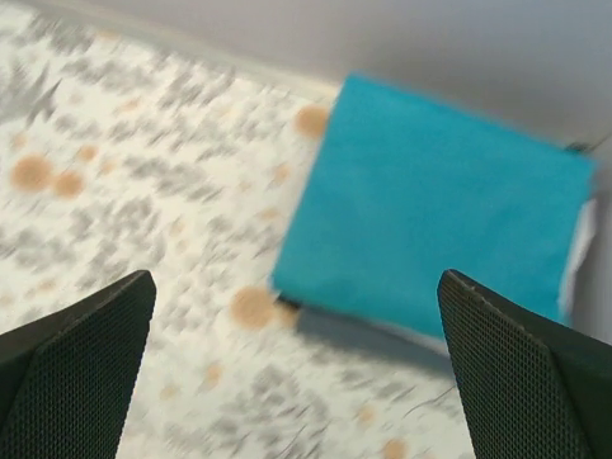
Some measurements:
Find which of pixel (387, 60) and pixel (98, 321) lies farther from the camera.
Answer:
Pixel (387, 60).
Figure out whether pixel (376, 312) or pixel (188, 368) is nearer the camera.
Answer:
Pixel (376, 312).
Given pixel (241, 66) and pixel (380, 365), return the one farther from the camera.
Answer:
Pixel (241, 66).
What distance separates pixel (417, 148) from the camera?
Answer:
Roughly 16.4 in.
